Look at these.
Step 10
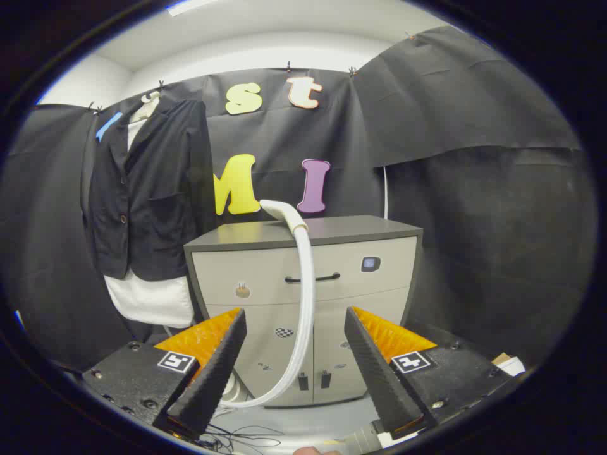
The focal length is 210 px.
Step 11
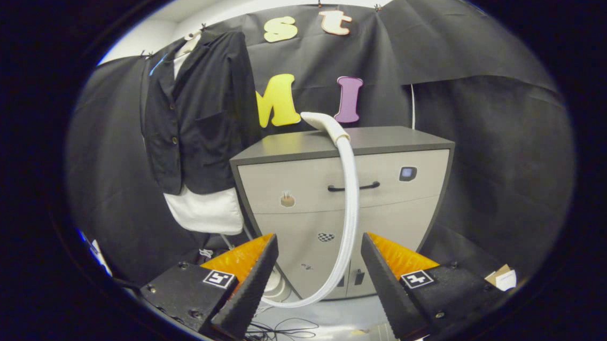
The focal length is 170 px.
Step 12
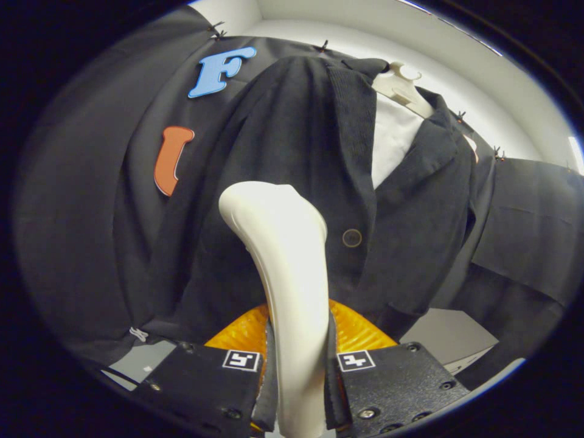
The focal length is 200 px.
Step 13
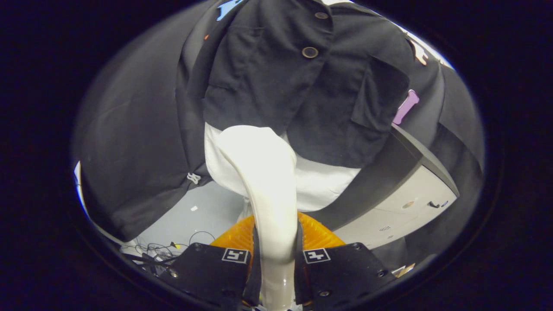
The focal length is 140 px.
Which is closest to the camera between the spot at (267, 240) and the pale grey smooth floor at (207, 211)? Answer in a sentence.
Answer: The spot at (267, 240) is the nearer one.
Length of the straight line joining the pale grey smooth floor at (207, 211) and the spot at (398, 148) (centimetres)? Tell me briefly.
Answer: roughly 137.4 cm
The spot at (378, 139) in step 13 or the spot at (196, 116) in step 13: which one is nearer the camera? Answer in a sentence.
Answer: It's the spot at (378, 139) in step 13.
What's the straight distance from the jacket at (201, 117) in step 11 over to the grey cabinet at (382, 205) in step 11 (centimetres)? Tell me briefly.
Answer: Roughly 53.7 cm.
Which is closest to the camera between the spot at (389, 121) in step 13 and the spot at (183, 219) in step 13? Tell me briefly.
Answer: Closer: the spot at (389, 121) in step 13
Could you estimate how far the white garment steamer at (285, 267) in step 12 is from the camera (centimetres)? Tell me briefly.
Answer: Depth: 11.1 cm.
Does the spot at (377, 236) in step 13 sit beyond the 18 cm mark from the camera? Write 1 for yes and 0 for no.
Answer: 1
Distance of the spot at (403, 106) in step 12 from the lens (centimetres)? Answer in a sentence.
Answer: Its depth is about 20.6 cm.
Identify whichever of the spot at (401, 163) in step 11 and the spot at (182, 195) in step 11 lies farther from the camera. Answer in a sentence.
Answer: The farther one is the spot at (182, 195) in step 11.
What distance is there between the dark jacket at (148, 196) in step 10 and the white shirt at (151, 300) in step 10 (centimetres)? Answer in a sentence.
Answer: It's about 31.5 cm.
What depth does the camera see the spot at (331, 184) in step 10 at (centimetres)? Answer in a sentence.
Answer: The spot at (331, 184) in step 10 sits about 101.7 cm away.
